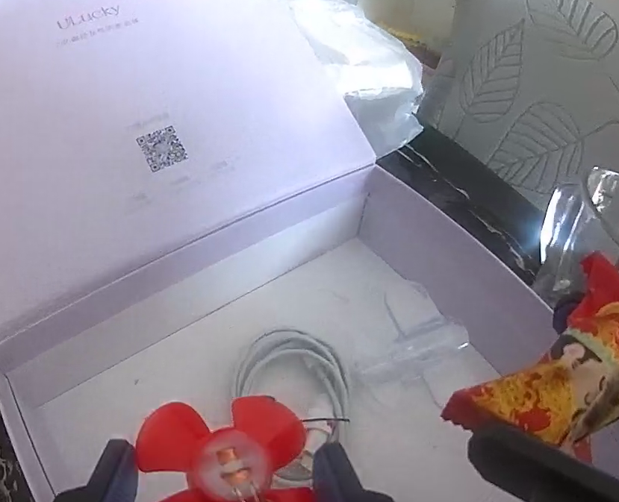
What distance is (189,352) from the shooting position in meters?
0.219

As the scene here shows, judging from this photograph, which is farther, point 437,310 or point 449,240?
point 437,310

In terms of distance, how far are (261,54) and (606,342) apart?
21.4 cm

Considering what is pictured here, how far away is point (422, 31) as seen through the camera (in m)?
2.164

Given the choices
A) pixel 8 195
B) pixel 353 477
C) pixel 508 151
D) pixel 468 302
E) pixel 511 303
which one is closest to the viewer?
pixel 353 477

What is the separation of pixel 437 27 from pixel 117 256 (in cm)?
236.9

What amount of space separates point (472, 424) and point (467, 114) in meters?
0.457

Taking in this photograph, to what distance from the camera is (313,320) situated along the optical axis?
24.3 centimetres

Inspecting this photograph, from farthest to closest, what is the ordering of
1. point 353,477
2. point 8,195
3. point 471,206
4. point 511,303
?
point 471,206, point 511,303, point 8,195, point 353,477

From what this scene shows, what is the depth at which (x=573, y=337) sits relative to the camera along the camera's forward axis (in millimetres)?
97

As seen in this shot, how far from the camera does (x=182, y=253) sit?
0.650ft

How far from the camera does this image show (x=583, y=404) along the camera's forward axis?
8.6 cm

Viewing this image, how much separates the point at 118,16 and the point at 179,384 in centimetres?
19.5

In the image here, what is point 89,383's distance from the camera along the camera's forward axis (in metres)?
0.199

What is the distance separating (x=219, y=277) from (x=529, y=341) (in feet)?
0.527

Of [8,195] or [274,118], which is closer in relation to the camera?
[8,195]

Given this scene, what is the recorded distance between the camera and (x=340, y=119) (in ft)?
0.822

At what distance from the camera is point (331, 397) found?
21.0cm

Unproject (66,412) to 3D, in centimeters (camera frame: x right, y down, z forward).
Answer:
(-11.5, 7.5, 18.6)

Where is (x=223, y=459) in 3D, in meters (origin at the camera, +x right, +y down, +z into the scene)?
(-0.018, 0.045, 0.091)

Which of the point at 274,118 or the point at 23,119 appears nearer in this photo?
the point at 23,119

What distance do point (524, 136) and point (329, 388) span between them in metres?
0.382

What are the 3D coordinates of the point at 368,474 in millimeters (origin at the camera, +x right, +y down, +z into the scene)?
(30, 99, 189)
